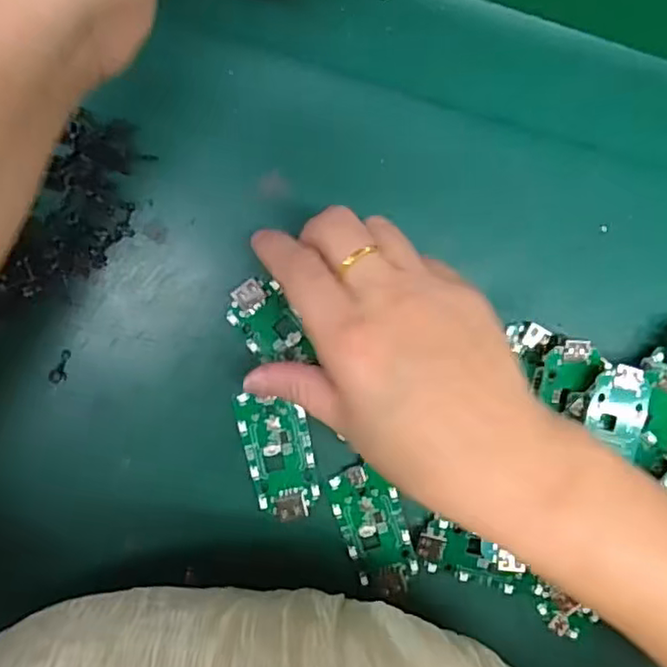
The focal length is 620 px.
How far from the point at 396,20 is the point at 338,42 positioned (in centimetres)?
2.9

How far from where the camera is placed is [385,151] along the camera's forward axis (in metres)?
0.286

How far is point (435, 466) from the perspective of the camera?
0.677ft

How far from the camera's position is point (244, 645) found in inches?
7.26

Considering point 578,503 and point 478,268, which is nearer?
point 578,503

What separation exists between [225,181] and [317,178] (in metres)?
0.042

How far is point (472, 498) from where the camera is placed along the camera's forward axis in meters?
0.204

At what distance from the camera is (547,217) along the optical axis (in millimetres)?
298

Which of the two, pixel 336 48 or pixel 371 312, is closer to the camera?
pixel 371 312

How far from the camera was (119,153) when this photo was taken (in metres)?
0.274

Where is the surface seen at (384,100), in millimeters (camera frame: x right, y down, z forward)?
(23, -106, 283)

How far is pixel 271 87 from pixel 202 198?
5.9 centimetres

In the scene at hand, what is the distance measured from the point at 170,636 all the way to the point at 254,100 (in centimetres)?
21.6

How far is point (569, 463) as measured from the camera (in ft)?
0.673

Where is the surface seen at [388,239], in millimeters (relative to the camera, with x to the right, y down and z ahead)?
(21, -37, 241)

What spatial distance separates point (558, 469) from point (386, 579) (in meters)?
0.127

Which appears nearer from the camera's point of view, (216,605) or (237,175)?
(216,605)

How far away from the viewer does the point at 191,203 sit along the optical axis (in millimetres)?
281

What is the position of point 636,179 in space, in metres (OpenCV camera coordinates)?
(0.146, -0.074, 0.300)

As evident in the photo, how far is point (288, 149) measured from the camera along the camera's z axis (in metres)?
0.283

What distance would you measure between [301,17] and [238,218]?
0.094 metres
